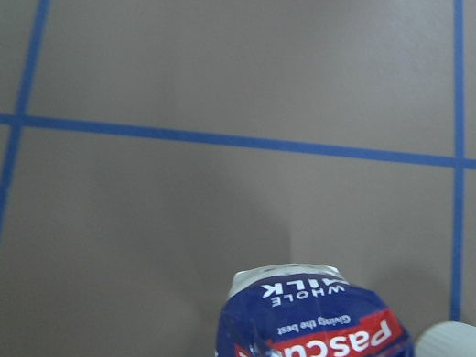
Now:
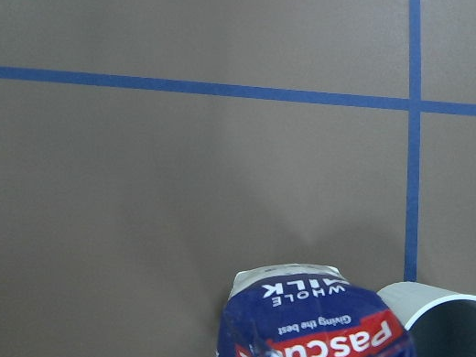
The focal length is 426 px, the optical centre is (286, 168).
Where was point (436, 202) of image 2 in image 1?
out of view
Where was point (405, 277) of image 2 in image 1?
[450, 319]
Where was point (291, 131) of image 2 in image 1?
[352, 184]
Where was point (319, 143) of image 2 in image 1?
[376, 195]
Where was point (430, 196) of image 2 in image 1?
[472, 245]
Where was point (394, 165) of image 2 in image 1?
[442, 216]
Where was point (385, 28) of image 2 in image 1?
[434, 94]
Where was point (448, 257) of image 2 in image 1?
out of view
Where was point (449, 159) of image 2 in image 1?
out of view
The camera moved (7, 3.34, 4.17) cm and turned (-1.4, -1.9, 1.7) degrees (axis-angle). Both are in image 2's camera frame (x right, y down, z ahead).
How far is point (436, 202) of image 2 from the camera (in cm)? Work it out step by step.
Same point in image 1: out of view, so can't triangulate
Depth by eye: about 34.8 cm
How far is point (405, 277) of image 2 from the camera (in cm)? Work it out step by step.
Same point in image 1: (450, 319)
Lens distortion: small
Without the rotation = (450, 319) rotated by (1.4, 1.9, -1.7) degrees = (469, 304)
Disparity in x = 469 - 405 = 64 px
Pixels from centre = 469 - 286 = 183 px
Depth = (focal length * move right - pixels from centre * move ahead) / disparity = (426 * 7 - 183 * 4.17) / 64 = (2982 - 763.11) / 64 = 2218.89 / 64 = 34.7 cm
